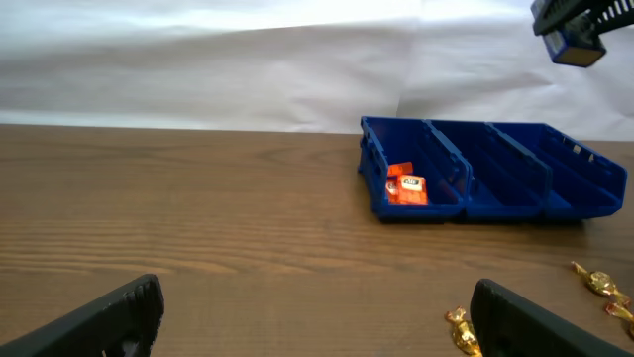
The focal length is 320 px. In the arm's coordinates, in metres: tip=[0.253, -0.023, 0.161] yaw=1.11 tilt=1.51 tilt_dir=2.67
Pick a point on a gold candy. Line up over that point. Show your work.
Gold candy: pixel (463, 333)
Going straight down, the gripper lands: below the picture
Error right in the picture ≈ 0.135 m
Error up in the picture ≈ 0.112 m
Picture right, in the arm's axes = (cos(yaw), sin(yaw)) = (cos(1.11), sin(1.11)) = (0.445, 0.896)
Picture up, in the arm's axes = (-sin(yaw), cos(yaw)) = (-0.896, 0.445)
Move = error right × picture right + error up × picture up = 0.135 × (0.445, 0.896) + 0.112 × (-0.896, 0.445) = (-0.040, 0.171) m
New position = tip + move = (0.253, -0.023) + (-0.040, 0.171) = (0.213, 0.148) m
Length of the move = √((-0.040)² + 0.171²) = 0.176 m
Lined up before moving (within 0.02 m)? 0.176 ≥ 0.02, so no
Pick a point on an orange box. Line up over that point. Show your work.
Orange box: pixel (412, 187)
Going straight down, the gripper lands: below the picture
Error right in the picture ≈ 0.122 m
Error up in the picture ≈ 0.290 m
Picture right, in the arm's axes = (cos(yaw), sin(yaw)) = (cos(1.11), sin(1.11)) = (0.445, 0.896)
Picture up, in the arm's axes = (-sin(yaw), cos(yaw)) = (-0.896, 0.445)
Move = error right × picture right + error up × picture up = 0.122 × (0.445, 0.896) + 0.290 × (-0.896, 0.445) = (-0.206, 0.238) m
New position = tip + move = (0.253, -0.023) + (-0.206, 0.238) = (0.047, 0.215) m
Length of the move = √((-0.206)² + 0.238²) = 0.315 m
Lined up before moving (within 0.02 m)? 0.315 ≥ 0.02, so no
